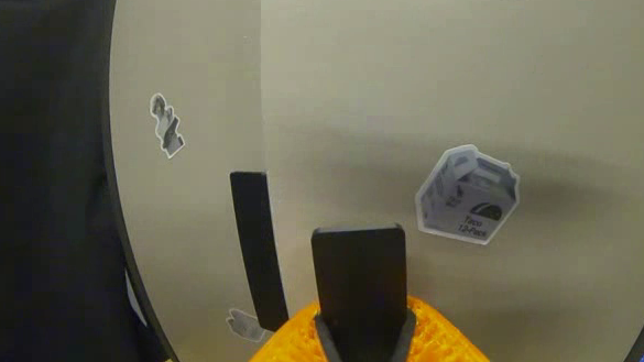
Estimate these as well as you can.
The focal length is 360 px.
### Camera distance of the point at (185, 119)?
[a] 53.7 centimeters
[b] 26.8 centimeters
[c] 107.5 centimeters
b

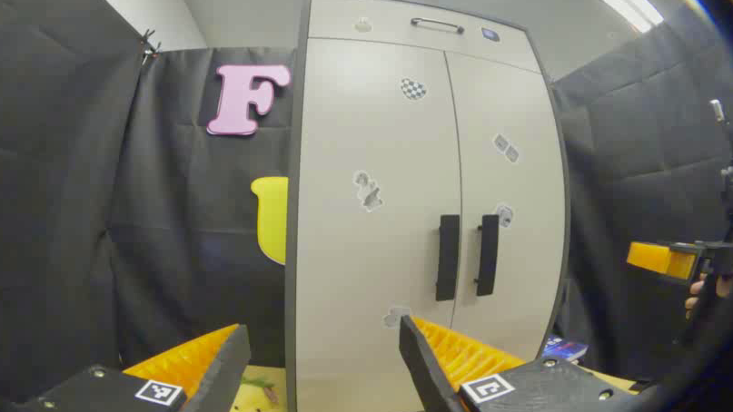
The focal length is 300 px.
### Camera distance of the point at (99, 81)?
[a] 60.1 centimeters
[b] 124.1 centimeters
a

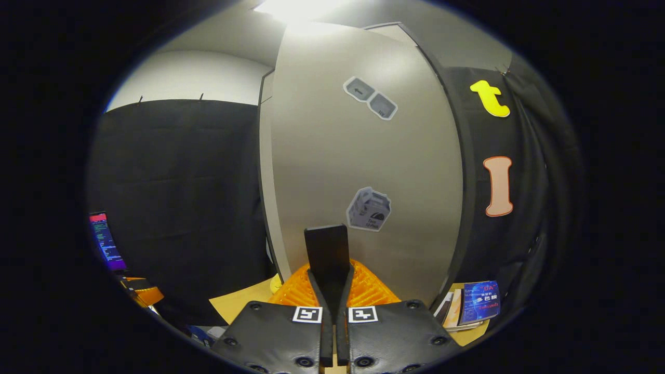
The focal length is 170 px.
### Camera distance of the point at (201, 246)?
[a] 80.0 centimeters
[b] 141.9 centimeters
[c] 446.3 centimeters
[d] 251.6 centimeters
a

